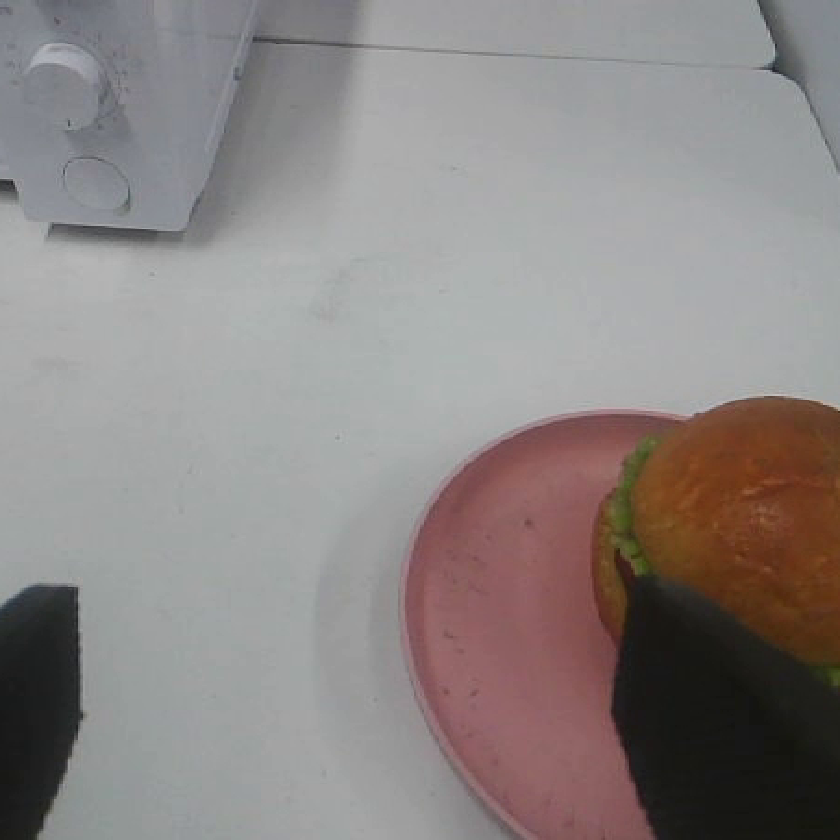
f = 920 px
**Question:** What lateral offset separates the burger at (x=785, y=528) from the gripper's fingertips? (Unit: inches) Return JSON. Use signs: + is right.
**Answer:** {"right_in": 5.6}

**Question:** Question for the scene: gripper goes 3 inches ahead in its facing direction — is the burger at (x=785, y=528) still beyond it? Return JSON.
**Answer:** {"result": true}

